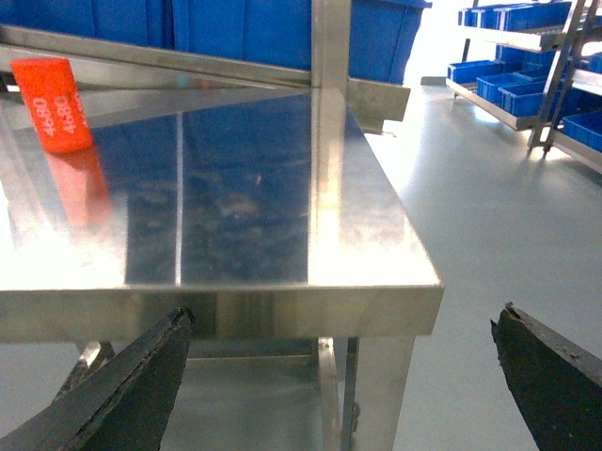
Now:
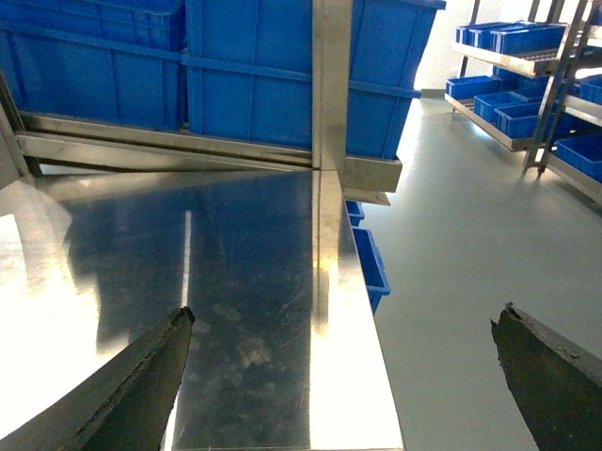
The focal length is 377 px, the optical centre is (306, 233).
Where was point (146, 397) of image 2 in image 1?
on the gripper
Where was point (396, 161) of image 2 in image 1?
[404, 85]
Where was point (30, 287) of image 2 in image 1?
out of view
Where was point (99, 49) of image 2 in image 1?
out of view
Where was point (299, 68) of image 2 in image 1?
out of view
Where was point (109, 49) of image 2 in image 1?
out of view
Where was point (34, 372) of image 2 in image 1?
out of view
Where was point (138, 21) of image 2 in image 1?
out of view
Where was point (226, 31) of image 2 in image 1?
out of view
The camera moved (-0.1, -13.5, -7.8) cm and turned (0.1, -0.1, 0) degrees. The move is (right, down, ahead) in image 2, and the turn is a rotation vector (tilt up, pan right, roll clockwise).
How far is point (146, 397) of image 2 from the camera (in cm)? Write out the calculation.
In image 1: it moves with the camera, so can't triangulate
Depth ≈ 8.1 cm
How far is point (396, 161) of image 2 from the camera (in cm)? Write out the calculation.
In image 1: (404, 85)
Lens distortion: small
With the camera's turn undone = (404, 85) rotated by (-0.1, 0.1, 0) degrees = (405, 86)
Shift in y = 86 − 161 = -75 px
Pixels from centre = 86 − 233 = -147 px
Depth = (focal length × move down − pixels from centre × move ahead) ÷ shift = (377 × (-13.5) − (-147) × (-7.8)) ÷ (-75) = (-5089.5 − 1146.6) ÷ (-75) = -6236.1 ÷ (-75) = 83.1 cm
